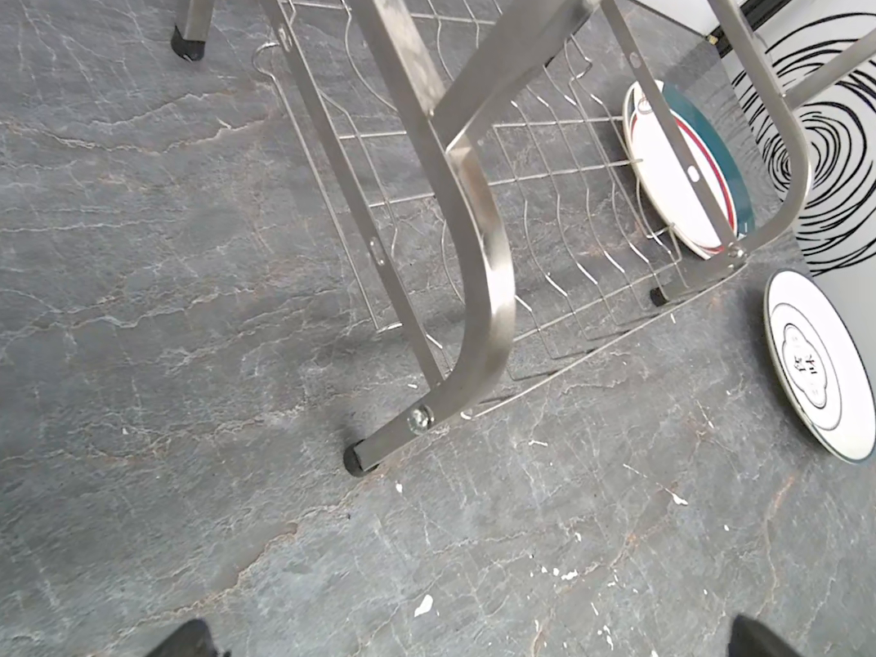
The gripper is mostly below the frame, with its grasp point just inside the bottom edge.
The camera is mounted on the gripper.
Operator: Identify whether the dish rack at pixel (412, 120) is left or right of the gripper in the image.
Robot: left
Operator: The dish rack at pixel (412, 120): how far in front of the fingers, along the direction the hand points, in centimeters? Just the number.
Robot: 11.7
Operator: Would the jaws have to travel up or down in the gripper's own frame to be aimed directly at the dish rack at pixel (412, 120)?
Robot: up
